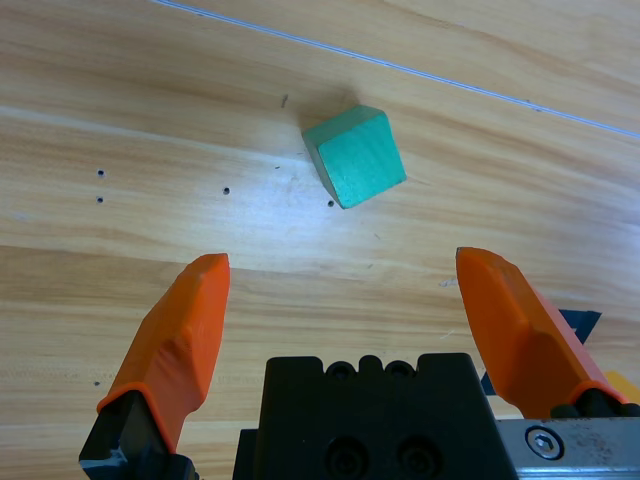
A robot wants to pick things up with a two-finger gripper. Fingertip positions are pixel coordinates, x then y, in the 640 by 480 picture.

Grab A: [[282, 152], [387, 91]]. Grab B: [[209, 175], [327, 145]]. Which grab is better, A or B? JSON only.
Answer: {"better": "A", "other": "finger_hits_object"}

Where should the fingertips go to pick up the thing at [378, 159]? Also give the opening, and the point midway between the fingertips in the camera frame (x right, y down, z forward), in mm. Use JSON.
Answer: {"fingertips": [[299, 174], [393, 129]], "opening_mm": 63, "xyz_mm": [17, -55, 235]}

